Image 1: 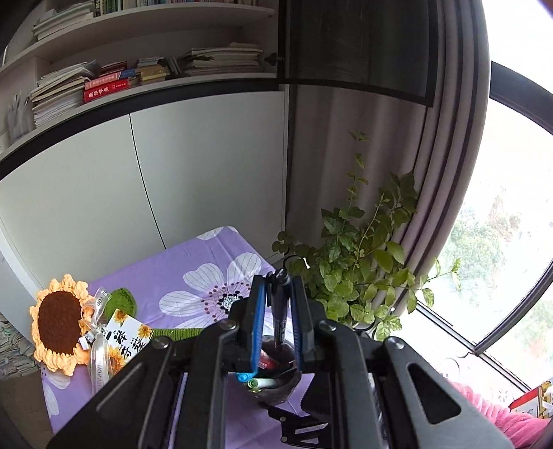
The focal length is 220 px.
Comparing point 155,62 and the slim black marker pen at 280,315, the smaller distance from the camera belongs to the slim black marker pen at 280,315.
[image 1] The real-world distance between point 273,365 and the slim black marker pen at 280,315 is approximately 5.0 inches.
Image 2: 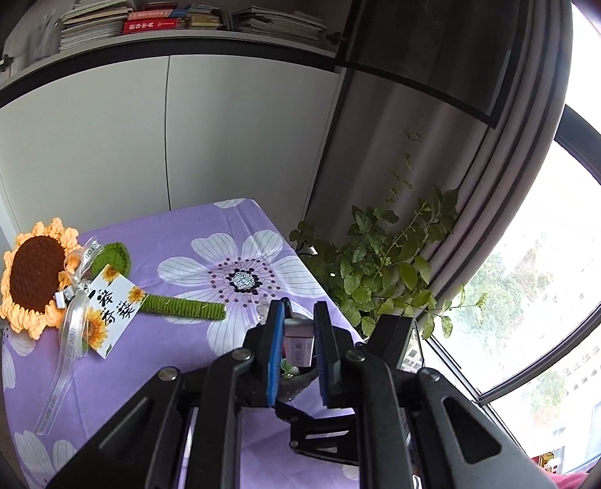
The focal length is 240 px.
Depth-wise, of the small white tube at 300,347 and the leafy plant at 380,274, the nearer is the small white tube.
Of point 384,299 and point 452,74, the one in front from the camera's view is point 452,74.
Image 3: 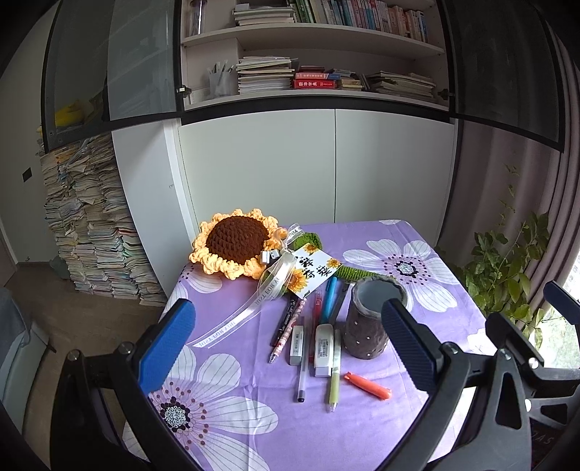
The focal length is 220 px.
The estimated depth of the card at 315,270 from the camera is 15.4 inches.
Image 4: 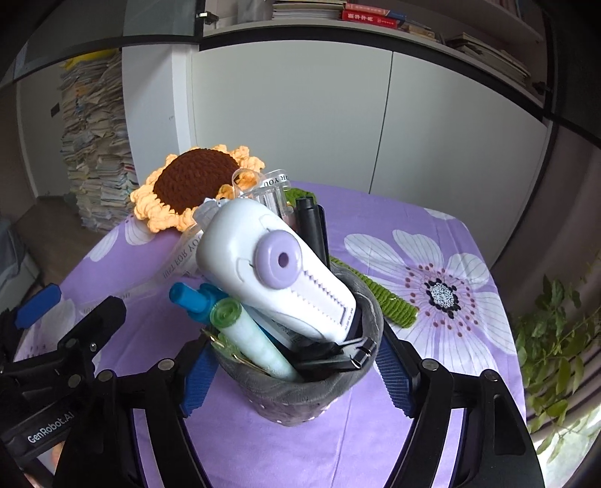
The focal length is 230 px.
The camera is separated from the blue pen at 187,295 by 2.5 inches.
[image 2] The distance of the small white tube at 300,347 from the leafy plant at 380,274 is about 20.3 inches.
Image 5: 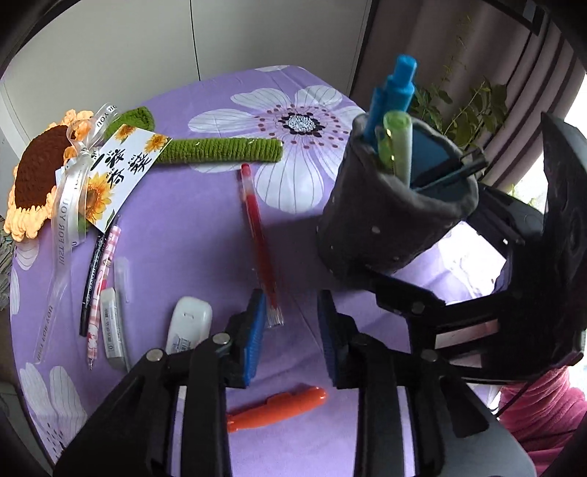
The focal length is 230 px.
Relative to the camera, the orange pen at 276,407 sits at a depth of 4.2 inches.
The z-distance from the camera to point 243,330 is 3.4 inches.
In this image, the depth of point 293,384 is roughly 4.8 inches.
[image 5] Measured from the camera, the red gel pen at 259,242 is 6.5 inches away.
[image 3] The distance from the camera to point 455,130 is 25.0 inches.
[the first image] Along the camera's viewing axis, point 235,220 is 32.8 inches out.
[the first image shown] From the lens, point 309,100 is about 27.7 inches away.
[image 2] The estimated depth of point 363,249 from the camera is 22.2 inches.
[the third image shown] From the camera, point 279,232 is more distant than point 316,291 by 3.3 inches.
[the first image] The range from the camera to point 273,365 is 7.9 inches.
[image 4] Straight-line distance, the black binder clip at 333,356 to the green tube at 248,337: 1.3 inches.
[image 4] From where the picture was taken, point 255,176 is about 11.3 inches away.
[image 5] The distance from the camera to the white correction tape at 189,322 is 4.6 inches.
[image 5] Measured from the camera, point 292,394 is 4.6 inches away.
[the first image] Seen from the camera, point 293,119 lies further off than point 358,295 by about 6.9 inches.
